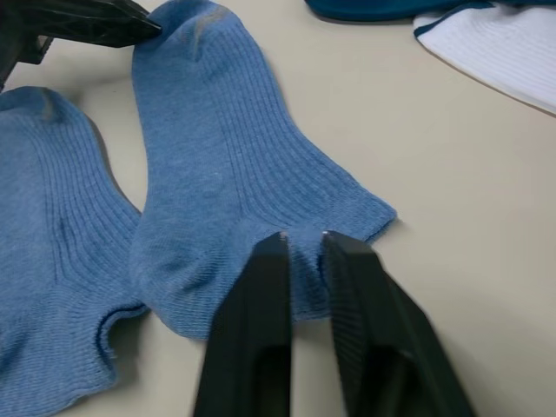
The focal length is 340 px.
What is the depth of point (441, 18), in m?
0.18
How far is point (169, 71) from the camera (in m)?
0.20
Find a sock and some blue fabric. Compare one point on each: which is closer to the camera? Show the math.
Sock: at (236, 177), depth ≈ 15.0 cm
Blue fabric: at (361, 15), depth ≈ 20.2 cm
Depths: 15.0 < 20.2
Answer: sock
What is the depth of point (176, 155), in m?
0.17
